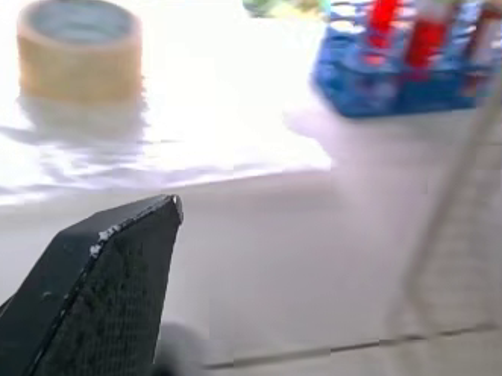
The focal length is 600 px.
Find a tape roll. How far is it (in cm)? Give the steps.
Pixel: (79, 44)
Opposite edges: (19, 51), (140, 47)
Apparent size = sqrt((140 - 19)^2 + (51 - 47)^2) = 121 px
Real size ≈ 7.6 cm
Distance from the camera = focal length * real size / apparent size = 600 * 7.6 / 121 = 37.7 cm
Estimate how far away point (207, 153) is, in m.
0.40
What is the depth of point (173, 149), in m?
0.39
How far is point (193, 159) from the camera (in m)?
0.39
